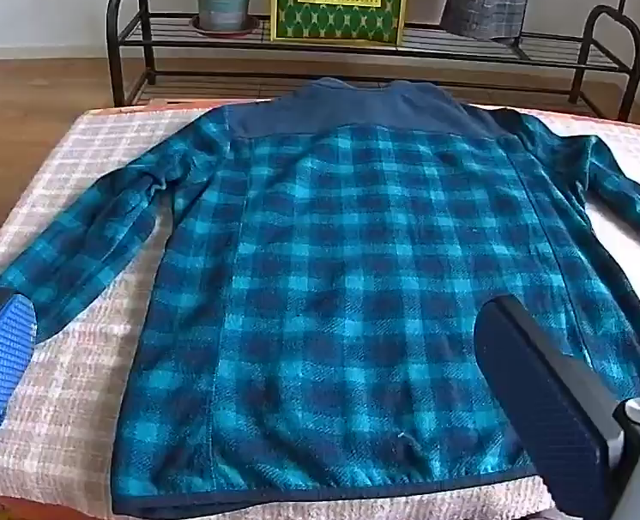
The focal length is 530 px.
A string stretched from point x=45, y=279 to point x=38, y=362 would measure 0.115 m.
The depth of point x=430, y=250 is 0.565 m.
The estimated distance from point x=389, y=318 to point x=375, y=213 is 0.157 m.
